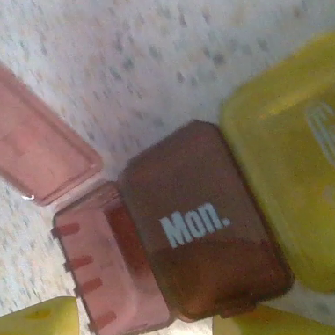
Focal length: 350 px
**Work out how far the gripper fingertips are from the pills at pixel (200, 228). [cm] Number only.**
3.4

